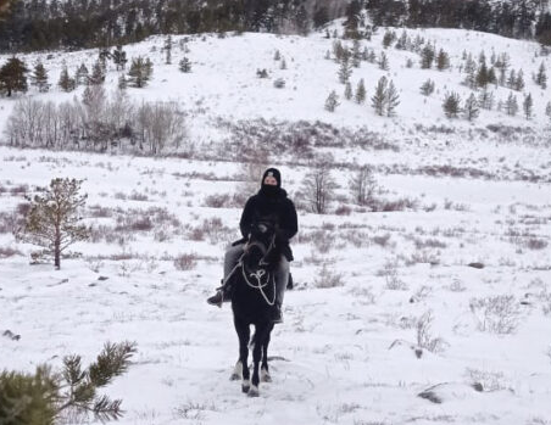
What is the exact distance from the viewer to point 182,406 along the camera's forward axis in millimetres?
5046

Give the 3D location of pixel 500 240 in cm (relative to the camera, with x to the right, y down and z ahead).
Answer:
(638, 74, 1583)

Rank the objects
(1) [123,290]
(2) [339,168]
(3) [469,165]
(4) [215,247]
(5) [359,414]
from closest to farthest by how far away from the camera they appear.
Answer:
(5) [359,414] → (1) [123,290] → (4) [215,247] → (2) [339,168] → (3) [469,165]

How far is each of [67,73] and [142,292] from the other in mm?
59290

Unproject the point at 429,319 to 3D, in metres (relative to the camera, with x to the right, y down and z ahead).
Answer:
(2.16, 1.49, 7.86)

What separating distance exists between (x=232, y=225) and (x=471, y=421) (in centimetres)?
1218

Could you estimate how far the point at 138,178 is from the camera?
27.1 m

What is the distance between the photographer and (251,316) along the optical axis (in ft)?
17.6

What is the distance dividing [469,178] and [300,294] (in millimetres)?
30141

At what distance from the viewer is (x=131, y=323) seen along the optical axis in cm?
739

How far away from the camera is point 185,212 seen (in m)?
18.7

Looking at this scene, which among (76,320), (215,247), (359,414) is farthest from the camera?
(215,247)

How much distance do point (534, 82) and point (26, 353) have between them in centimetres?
8073

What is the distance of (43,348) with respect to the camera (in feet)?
20.7

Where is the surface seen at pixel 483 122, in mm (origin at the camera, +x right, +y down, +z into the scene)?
(23044, -10256, 60312)

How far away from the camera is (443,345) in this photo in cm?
696

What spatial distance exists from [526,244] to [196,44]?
212 feet

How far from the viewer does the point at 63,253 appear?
39.2 ft

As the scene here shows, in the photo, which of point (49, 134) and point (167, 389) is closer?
point (167, 389)

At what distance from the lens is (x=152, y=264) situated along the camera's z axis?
1094cm

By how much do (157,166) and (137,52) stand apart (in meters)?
43.4

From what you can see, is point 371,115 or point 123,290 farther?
point 371,115

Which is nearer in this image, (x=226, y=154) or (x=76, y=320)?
(x=76, y=320)
